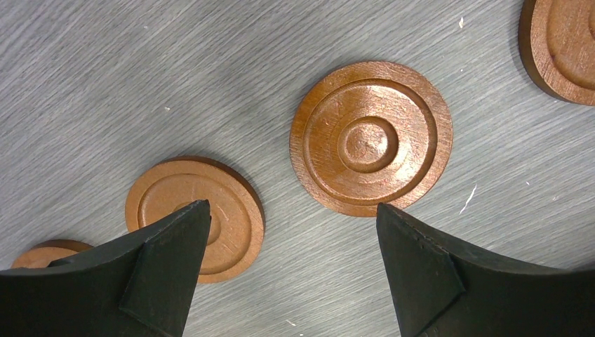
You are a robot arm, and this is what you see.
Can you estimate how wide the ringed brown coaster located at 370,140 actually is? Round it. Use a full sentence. To fit around the ringed brown coaster located at 370,140, the fingers should spread 11 cm.
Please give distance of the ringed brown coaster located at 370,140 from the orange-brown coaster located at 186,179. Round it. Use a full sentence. The real-world distance between the ringed brown coaster located at 370,140 and the orange-brown coaster located at 186,179 is approximately 14 cm.
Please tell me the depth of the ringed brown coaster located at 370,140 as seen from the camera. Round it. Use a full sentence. Looking through the camera, the ringed brown coaster located at 370,140 is about 21 cm away.
